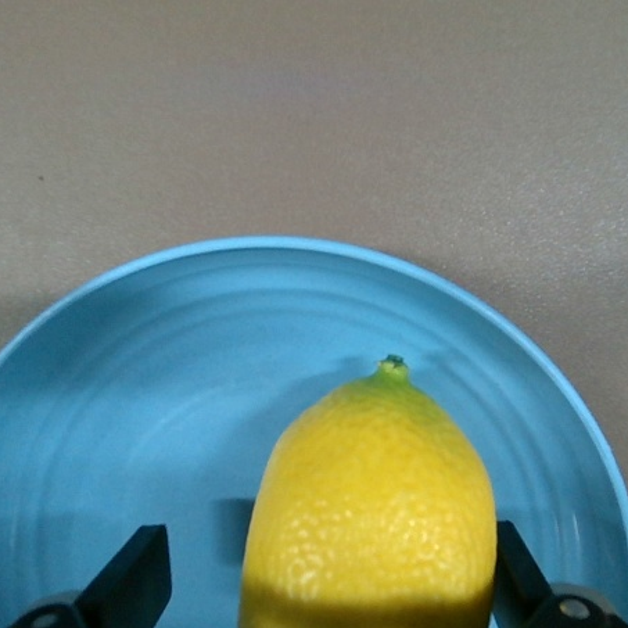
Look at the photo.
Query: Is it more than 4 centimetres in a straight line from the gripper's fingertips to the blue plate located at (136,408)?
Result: Yep.
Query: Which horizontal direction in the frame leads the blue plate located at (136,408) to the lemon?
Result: Right.
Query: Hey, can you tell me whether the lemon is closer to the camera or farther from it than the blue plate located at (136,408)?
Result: Closer.
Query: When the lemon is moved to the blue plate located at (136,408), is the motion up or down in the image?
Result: Up.
